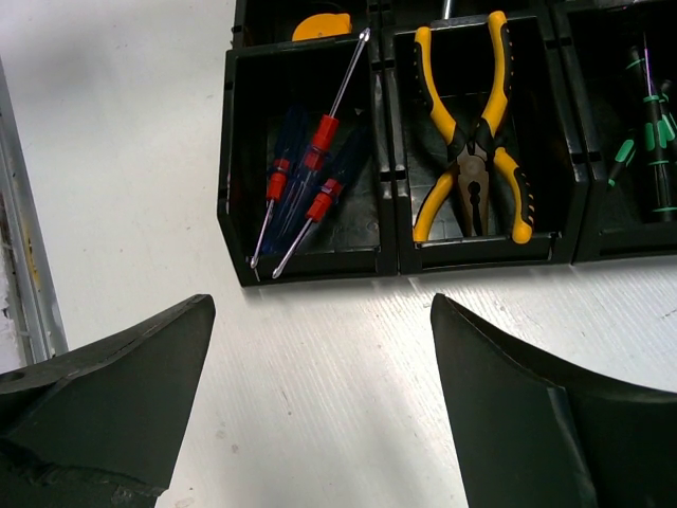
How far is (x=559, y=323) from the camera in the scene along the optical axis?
0.30 meters

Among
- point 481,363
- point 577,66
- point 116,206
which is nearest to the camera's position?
point 481,363

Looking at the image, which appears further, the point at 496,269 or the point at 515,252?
the point at 496,269

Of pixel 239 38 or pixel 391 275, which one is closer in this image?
pixel 391 275

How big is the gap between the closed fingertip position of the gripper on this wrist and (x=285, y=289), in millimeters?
197

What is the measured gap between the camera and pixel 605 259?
0.29 m

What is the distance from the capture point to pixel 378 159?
0.910 feet

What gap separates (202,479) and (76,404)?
0.27m

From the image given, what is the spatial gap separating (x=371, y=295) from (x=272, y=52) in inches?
8.00

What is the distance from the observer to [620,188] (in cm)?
32.5

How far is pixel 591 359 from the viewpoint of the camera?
0.967 ft

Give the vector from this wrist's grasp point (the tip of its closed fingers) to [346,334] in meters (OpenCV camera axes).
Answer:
(0.012, 0.042, 0.175)

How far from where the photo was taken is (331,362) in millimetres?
319

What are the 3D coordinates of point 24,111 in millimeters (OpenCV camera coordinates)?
(-345, -163, 450)

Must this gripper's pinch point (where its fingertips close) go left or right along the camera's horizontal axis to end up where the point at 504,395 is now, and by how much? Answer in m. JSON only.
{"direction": "right", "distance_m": 0.041}

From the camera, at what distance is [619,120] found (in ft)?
1.12

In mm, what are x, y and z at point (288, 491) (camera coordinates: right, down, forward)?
(-36, 166, 295)

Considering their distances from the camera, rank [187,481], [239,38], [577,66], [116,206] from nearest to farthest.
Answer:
1. [577,66]
2. [187,481]
3. [239,38]
4. [116,206]

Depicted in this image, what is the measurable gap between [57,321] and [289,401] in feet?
0.74

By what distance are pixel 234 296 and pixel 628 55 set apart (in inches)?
14.50

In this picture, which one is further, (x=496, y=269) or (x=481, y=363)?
(x=496, y=269)

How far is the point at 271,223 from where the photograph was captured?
1.050 ft

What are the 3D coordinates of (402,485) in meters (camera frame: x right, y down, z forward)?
(0.044, 0.156, 0.286)

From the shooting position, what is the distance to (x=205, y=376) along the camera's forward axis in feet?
1.08

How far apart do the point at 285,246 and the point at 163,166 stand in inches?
6.75

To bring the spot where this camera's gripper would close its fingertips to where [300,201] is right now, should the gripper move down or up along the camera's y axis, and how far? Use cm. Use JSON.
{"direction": "up", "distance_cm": 6.2}

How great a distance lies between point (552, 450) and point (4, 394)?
0.09m
